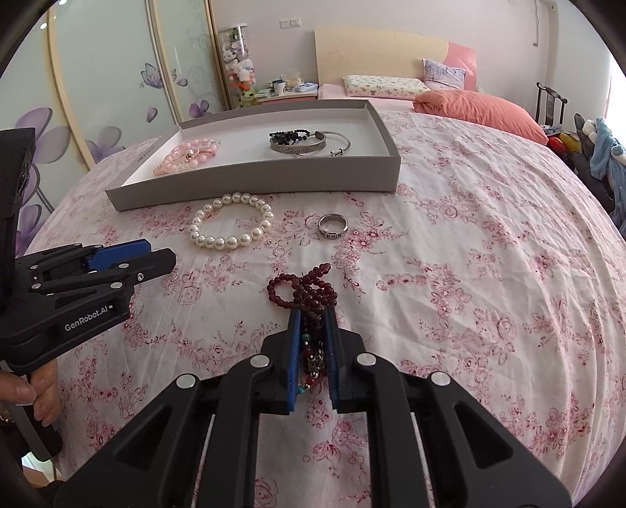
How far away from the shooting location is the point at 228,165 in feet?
0.597

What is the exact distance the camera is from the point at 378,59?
1.480 meters

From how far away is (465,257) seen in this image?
5.73 inches

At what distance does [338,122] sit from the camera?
30.6 centimetres

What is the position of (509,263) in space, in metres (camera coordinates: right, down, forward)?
(0.146, 0.007, 0.135)

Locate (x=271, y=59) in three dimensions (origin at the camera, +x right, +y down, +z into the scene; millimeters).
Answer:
(-360, -1696, 1585)

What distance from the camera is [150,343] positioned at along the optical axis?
12.1 centimetres

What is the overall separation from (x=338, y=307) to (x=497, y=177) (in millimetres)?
247

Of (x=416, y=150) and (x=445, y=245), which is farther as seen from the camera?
(x=416, y=150)

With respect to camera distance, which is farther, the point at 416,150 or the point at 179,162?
the point at 179,162

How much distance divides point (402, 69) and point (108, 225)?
7.378 ft

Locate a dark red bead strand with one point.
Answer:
(303, 287)

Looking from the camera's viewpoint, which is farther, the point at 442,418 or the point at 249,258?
the point at 249,258

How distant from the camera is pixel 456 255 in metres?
0.147

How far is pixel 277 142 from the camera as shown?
249 mm

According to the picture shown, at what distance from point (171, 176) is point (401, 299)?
215 millimetres

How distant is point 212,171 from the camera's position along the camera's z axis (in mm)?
186

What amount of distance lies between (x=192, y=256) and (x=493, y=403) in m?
0.218
